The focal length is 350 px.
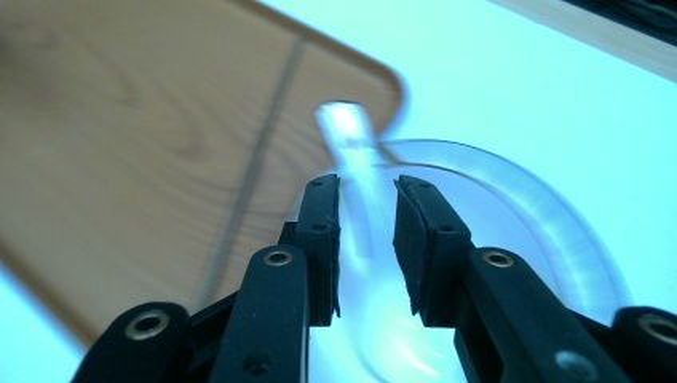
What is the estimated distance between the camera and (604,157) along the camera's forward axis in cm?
26.1

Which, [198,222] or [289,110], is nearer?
[198,222]

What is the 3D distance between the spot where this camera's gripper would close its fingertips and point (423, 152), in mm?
122

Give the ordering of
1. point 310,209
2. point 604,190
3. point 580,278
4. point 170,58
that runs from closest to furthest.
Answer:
point 310,209, point 580,278, point 604,190, point 170,58

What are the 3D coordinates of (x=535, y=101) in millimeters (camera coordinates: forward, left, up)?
(285, -163, 74)

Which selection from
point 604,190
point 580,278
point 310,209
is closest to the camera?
point 310,209

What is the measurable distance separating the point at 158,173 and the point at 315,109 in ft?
0.392

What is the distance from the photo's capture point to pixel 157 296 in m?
0.196

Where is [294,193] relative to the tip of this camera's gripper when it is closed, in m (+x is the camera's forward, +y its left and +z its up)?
(0.118, 0.038, 0.005)

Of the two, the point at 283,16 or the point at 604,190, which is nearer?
the point at 604,190

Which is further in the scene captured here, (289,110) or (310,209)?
(289,110)

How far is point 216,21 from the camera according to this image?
0.308 m

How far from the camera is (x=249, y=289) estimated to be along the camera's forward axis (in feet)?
0.204

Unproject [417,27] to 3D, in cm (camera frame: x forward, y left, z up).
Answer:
(32.0, -7.4, 15.1)

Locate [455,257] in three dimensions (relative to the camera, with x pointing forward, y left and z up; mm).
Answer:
(75, -26, -14)

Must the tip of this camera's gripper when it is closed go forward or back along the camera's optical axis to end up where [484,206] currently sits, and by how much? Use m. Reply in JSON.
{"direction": "forward", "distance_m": 0.105}

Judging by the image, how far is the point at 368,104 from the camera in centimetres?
27.0

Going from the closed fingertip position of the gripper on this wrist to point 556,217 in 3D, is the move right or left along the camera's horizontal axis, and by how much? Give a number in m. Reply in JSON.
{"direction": "right", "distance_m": 0.120}

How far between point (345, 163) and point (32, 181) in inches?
8.53

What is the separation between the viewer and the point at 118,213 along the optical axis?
0.716 feet

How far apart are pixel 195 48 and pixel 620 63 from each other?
37.8 cm

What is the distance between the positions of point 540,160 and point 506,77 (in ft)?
0.280

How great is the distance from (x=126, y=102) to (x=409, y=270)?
10.27 inches

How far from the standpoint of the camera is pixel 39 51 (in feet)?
0.918

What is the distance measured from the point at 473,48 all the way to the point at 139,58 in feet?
0.941

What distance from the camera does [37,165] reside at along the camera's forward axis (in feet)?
0.758

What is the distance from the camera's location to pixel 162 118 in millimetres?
254
